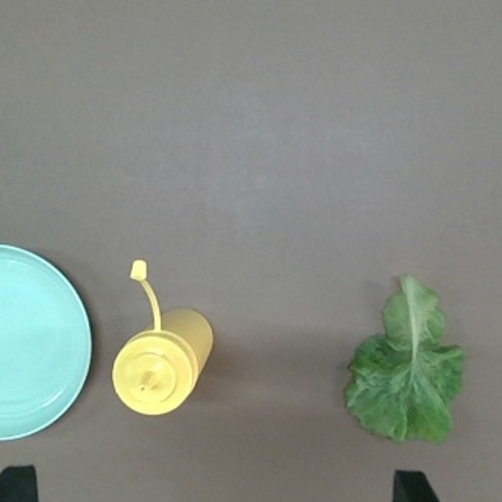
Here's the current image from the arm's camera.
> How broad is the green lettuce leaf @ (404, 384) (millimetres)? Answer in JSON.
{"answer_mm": 108}
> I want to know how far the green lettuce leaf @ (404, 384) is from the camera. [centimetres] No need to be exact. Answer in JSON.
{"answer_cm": 61}
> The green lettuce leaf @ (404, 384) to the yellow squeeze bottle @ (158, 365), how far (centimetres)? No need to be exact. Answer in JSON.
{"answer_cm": 28}
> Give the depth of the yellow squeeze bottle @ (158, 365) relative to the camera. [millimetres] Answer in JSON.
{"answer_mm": 448}
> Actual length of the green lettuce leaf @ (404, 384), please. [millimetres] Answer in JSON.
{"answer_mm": 155}
